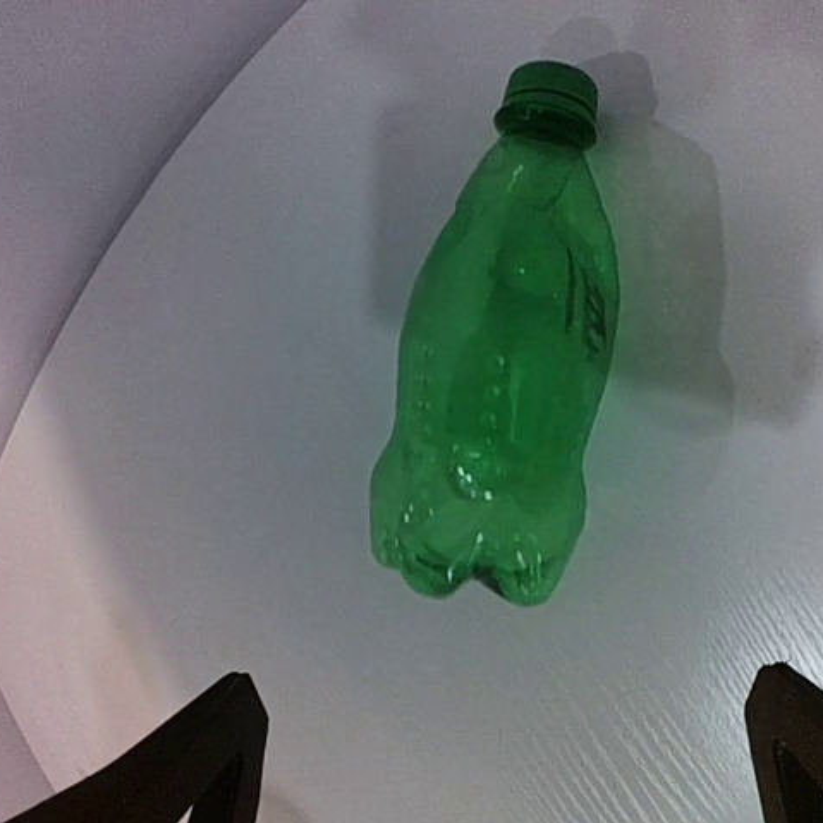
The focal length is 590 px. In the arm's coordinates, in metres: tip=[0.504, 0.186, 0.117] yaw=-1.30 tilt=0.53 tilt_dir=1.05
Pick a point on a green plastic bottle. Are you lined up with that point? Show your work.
Green plastic bottle: at (493, 387)
Going straight down, the gripper lands at: (625, 542)
Offset right in the picture ≈ -0.022 m
Offset up in the picture ≈ 0.055 m
Picture right, in the arm's axes = (cos(yaw), sin(yaw)) = (cos(-1.30), sin(-1.30)) = (0.267, -0.964)
Picture up, in the arm's axes = (-sin(yaw), cos(yaw)) = (0.964, 0.267)
Move = offset right × picture right + offset up × picture up = -0.022 × (0.267, -0.964) + 0.055 × (0.964, 0.267) = (0.047, 0.036) m
New position = tip + move = (0.504, 0.186) + (0.047, 0.036) = (0.551, 0.222) m
Distance to move = √(0.047² + 0.036²) = 0.059 m
Lined up (within 0.02 m)? 0.059 ≥ 0.02, so no
